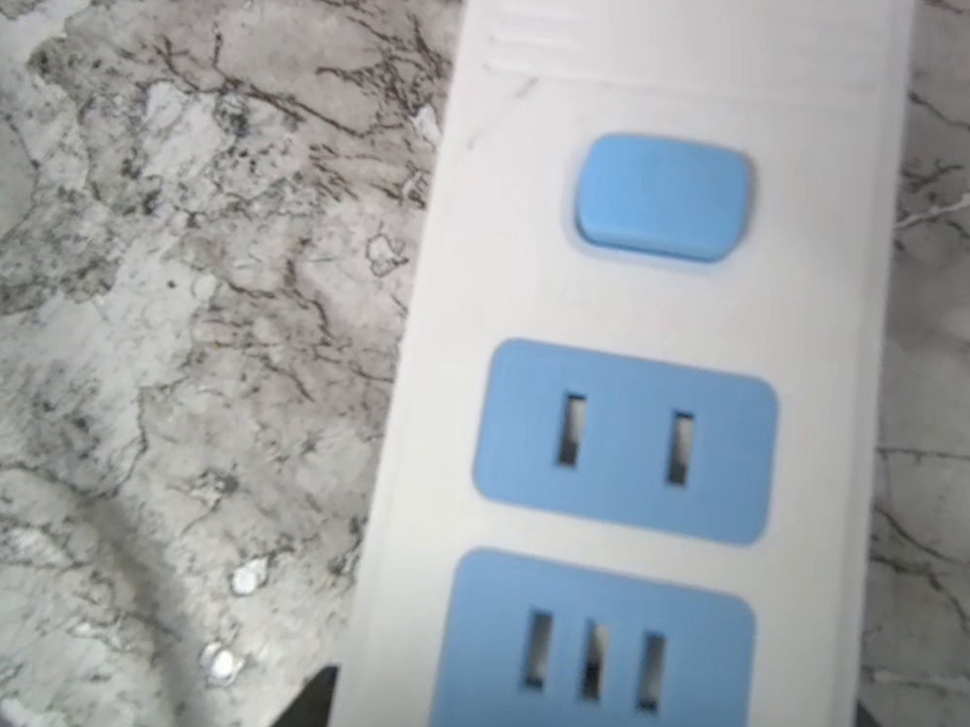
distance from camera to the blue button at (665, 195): 2.9in.
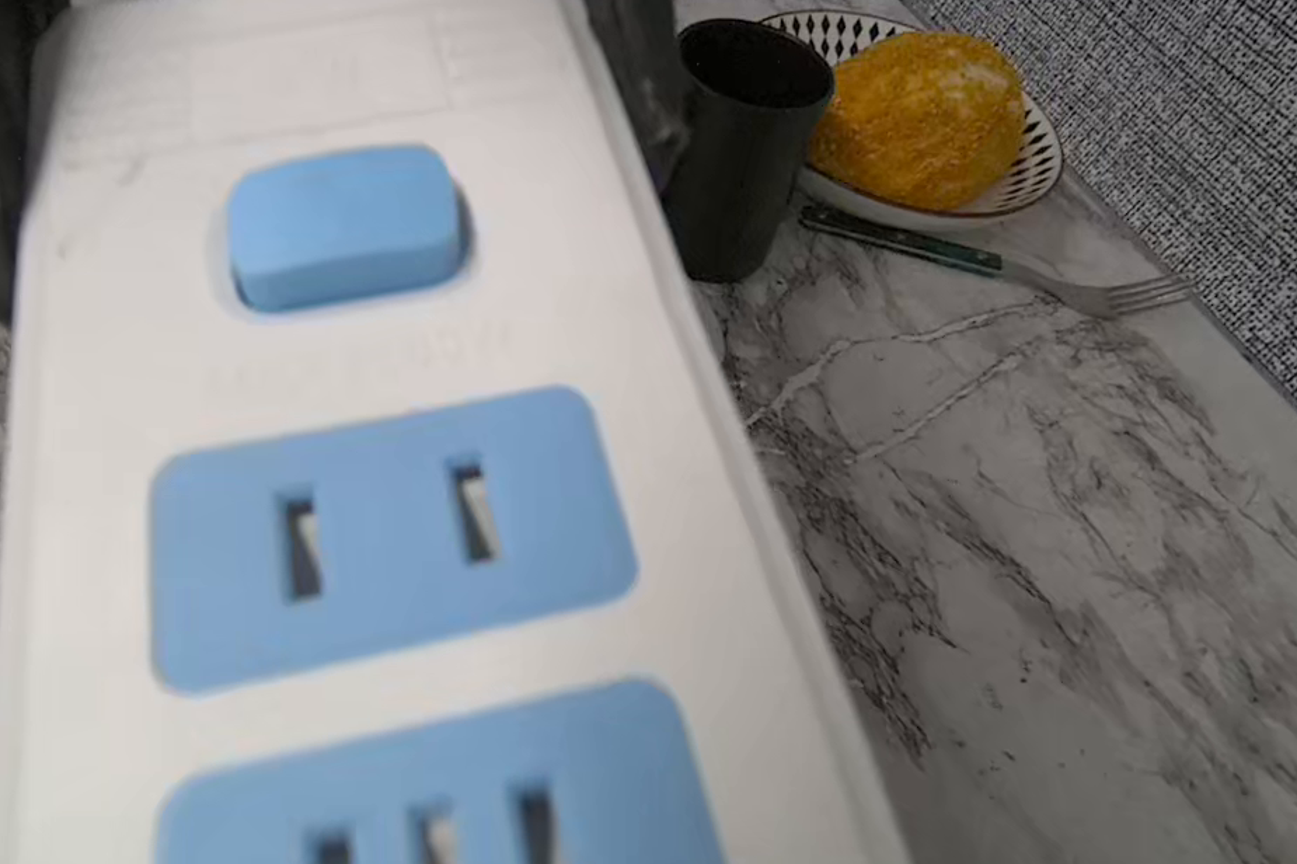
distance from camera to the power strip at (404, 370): 3.2in.
